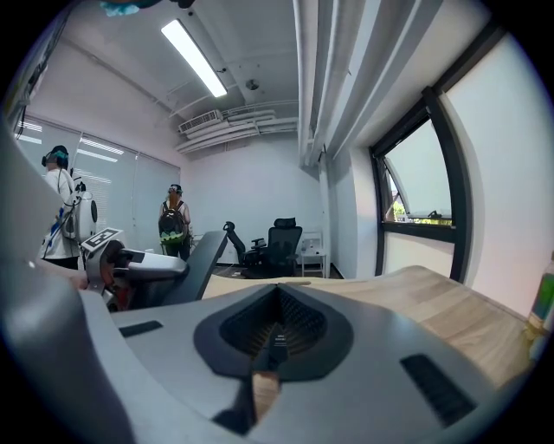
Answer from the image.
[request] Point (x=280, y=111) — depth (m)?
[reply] approx. 2.06 m
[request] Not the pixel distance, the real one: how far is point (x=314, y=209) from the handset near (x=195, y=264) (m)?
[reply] approx. 2.32 m
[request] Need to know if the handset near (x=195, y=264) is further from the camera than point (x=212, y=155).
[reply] no
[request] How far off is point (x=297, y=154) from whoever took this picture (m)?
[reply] approx. 2.35 m
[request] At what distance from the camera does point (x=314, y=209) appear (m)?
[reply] approx. 2.32 m
